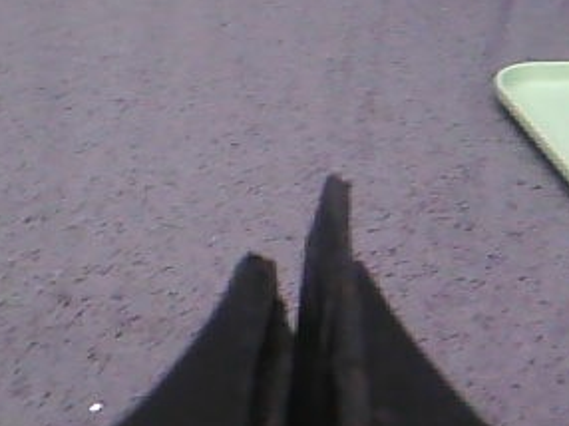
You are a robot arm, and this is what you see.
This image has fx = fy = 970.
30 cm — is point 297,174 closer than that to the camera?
No
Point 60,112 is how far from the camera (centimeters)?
52.6 cm
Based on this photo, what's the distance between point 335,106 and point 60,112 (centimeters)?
15.1 cm
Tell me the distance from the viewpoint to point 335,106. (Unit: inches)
21.6 in
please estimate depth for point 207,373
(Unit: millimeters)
93 mm
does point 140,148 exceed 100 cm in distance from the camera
No
